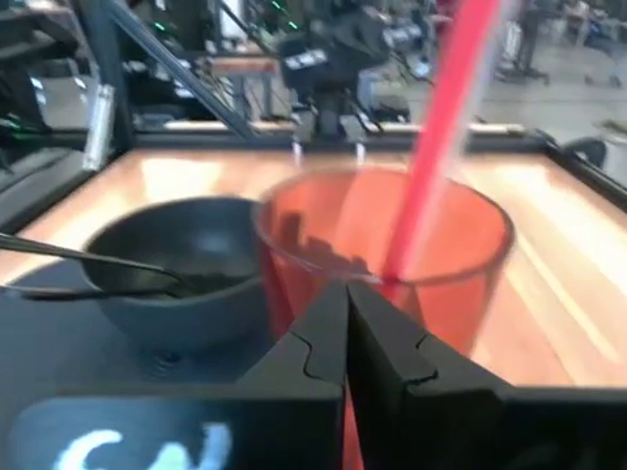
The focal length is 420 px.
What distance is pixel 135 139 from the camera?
0.72 meters

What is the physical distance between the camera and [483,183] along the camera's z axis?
59.6 centimetres

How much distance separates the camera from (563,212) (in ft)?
1.71

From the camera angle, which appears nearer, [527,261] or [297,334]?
[297,334]

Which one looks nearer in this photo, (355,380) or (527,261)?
(355,380)

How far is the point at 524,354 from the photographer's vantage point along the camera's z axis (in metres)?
0.31

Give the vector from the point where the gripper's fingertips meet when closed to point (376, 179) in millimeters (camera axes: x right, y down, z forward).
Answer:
(18, -40, 68)

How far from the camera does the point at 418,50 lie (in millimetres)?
547

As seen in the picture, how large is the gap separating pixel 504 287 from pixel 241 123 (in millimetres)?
506

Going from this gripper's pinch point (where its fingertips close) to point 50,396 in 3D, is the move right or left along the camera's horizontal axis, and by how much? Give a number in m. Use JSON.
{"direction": "left", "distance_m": 0.030}

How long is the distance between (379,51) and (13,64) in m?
0.57

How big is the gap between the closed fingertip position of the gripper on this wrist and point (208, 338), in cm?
18.3

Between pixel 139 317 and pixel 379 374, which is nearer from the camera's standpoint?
pixel 379 374

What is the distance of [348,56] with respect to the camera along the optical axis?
516 millimetres

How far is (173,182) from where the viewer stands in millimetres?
598

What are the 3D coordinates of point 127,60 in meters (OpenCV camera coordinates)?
(-0.301, -0.282, 0.674)

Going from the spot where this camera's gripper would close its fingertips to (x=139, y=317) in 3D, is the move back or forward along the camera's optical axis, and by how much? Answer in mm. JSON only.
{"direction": "forward", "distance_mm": 140}

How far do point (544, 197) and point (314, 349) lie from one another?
0.58m

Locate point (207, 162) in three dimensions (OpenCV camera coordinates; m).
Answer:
(-0.168, -0.114, 0.666)

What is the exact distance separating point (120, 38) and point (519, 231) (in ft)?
2.08

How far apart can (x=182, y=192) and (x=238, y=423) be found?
0.56 metres

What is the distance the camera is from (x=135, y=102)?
2.341 ft

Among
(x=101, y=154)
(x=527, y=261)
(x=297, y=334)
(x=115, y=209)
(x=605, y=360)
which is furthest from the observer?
(x=101, y=154)

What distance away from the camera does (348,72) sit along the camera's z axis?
52.7cm

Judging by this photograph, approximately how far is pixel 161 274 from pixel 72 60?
556 mm

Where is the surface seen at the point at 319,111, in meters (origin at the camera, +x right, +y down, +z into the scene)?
(0.009, -0.201, 0.691)

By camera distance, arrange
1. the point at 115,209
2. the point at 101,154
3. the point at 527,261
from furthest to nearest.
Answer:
the point at 101,154 > the point at 115,209 > the point at 527,261
